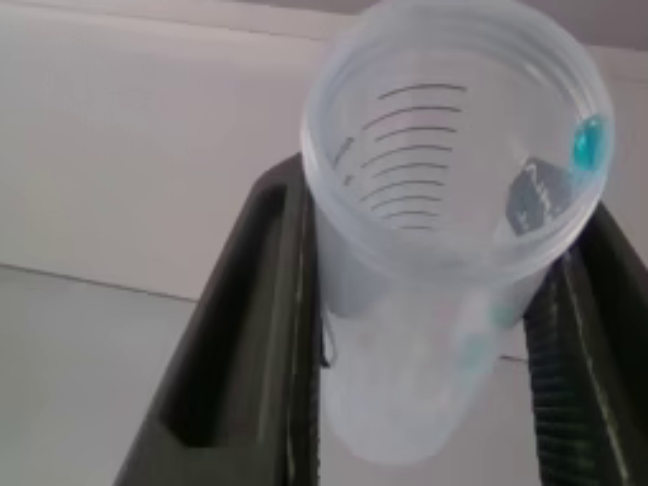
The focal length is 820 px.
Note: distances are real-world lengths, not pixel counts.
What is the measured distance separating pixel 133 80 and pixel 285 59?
0.176 metres

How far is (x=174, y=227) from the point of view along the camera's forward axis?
103.3cm

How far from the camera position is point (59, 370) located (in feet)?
3.732

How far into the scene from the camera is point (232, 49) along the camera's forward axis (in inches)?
32.25

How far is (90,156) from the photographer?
3.199 ft

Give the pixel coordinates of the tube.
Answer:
(443, 248)

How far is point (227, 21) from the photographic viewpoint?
32.30 inches

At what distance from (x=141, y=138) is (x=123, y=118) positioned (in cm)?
3.1

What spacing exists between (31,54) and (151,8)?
15.4cm

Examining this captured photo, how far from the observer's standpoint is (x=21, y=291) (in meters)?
1.167

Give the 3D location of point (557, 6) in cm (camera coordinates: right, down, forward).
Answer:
(28.1, -28.4, 97.3)

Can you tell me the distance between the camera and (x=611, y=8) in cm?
96.1

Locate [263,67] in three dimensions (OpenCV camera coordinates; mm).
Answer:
(-61, -177, 825)

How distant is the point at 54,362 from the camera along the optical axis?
1.140 metres
